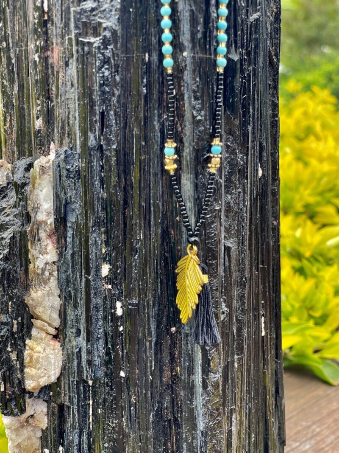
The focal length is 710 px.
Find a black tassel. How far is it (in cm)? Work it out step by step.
Position in the image: (205, 317)
Edge pixels: (203, 264), (206, 344)
Apparent size = √((206 − 203)² + (344 − 264)²) = 80 px
Physical size ≈ 3.1 cm
Depth = focal length × physical size / apparent size = 710 × 3.1 / 80 = 27.5 cm
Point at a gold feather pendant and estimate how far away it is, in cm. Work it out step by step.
Position in the image: (189, 283)
Edge pixels: (185, 323), (192, 246)
Apparent size = √((192 − 185)² + (323 − 246)²) = 77 px
Physical size ≈ 2.9 cm
Depth = focal length × physical size / apparent size = 710 × 2.9 / 77 = 26.7 cm
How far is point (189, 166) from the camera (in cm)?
27.3
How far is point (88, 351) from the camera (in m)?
0.279
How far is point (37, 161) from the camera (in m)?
0.277
